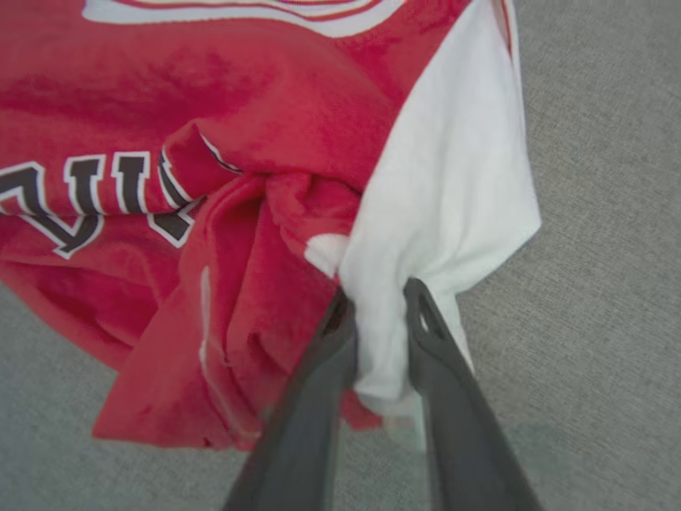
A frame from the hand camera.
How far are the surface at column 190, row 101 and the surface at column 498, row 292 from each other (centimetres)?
13.3 cm
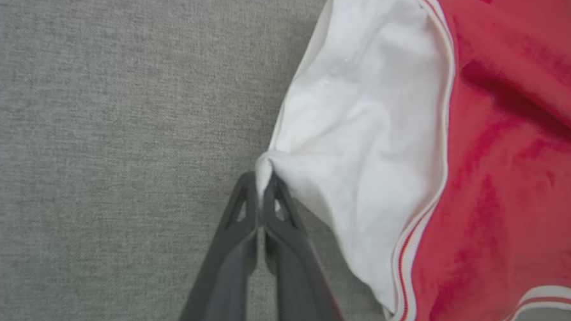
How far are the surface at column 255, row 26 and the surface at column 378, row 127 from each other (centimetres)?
7.6 cm
